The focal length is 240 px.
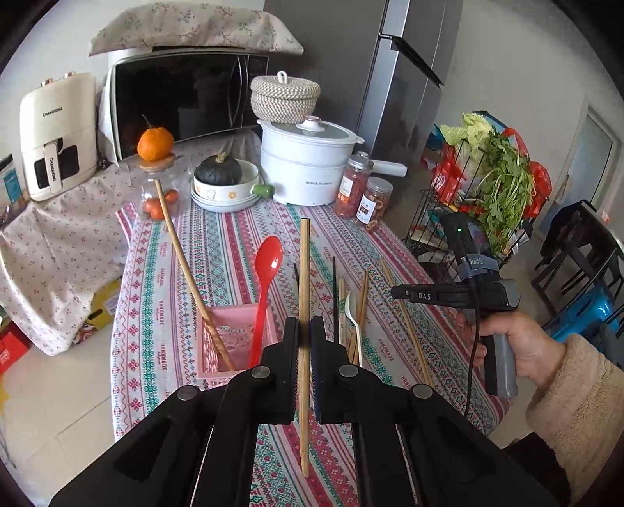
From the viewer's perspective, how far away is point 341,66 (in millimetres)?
575

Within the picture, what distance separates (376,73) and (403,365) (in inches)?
29.82

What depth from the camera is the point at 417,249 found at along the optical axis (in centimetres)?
67.7

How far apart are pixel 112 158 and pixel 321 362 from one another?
67.7cm

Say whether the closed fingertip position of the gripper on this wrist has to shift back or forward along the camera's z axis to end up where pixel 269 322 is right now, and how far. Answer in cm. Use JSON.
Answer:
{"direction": "forward", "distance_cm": 9.9}

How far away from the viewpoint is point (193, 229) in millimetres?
456

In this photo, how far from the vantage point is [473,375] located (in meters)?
0.294

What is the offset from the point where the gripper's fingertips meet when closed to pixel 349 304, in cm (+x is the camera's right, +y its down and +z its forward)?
(7.2, 3.2, 24.9)

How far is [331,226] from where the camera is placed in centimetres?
54.3

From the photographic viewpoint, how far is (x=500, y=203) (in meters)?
0.323

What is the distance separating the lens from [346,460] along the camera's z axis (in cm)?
20.8

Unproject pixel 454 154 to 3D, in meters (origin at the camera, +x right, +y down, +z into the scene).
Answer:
(0.377, -0.273, 0.470)

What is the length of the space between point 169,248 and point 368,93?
27.35 inches

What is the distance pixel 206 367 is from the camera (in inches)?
7.61

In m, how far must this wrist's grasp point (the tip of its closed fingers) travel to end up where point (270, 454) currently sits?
0.203

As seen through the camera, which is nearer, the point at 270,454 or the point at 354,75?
the point at 270,454

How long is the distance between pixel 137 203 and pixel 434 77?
131.1cm

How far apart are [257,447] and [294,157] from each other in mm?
510

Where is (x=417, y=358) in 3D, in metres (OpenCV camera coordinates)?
(0.175, 0.149, 0.323)

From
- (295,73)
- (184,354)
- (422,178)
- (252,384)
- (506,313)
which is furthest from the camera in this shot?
(422,178)

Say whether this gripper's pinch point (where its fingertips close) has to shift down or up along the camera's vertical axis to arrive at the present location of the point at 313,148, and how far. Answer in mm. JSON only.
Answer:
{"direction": "up", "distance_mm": 272}

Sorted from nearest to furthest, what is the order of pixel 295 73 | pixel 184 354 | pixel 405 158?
pixel 184 354, pixel 295 73, pixel 405 158

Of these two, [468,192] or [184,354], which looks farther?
[468,192]

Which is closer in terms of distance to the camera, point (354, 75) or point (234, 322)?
point (234, 322)

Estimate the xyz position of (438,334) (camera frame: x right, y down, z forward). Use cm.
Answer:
(23.2, 12.4, 35.7)

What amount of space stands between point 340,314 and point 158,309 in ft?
0.929

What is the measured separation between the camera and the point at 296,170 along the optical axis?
0.494 metres
